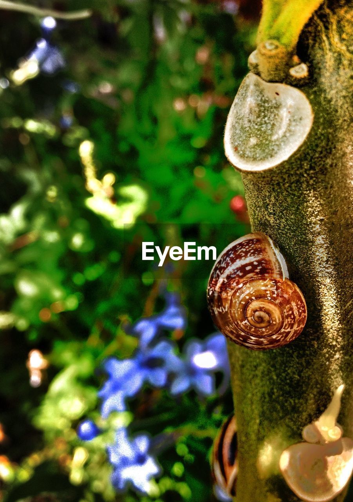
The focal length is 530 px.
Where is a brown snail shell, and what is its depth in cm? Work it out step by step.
Position in the image: (255, 295)
Opposite edges: (235, 241), (274, 347)
Apparent size = sqrt((274 - 235)**2 + (347 - 241)**2) = 113 px
True size ~ 1.7 cm
Depth = focal length * true size / apparent size = 530 * 1.7 / 113 = 8.0 cm
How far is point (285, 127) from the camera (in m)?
0.073
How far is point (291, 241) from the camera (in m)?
0.082
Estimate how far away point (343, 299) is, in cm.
8.7
